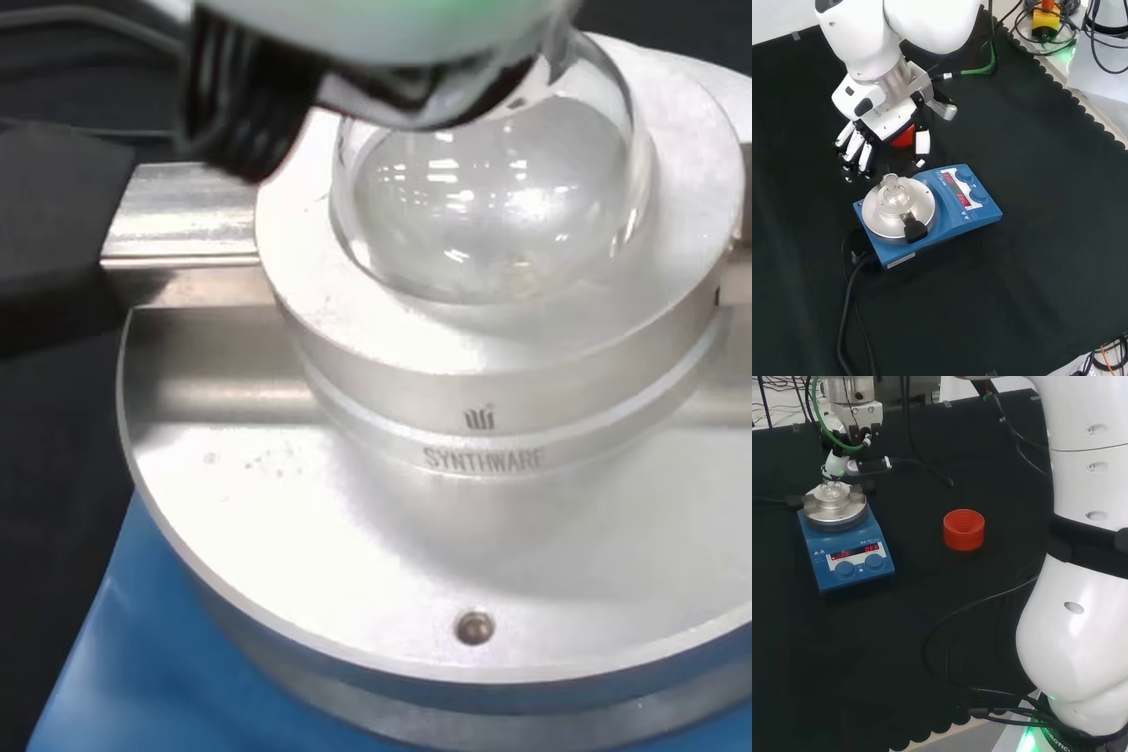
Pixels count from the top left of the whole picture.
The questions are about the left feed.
<question>If I'm looking through this camera, how far away is the round silver block at (504, 396)? Answer in centimetres.</question>
<answer>17.0 cm</answer>
<question>If I'm looking through this camera, how far away is the surface at (437, 604)? Answer in centimetres.</question>
<answer>17.3 cm</answer>
<question>If I'm looking through this camera, how far away is the surface at (232, 552)? Answer in centimetres.</question>
<answer>18.5 cm</answer>
<question>If I'm looking through this camera, how far away is the surface at (624, 677)? Answer in centimetres.</question>
<answer>16.5 cm</answer>
<question>If I'm looking through this camera, how far away is the surface at (426, 693)? Answer in centimetres.</question>
<answer>17.5 cm</answer>
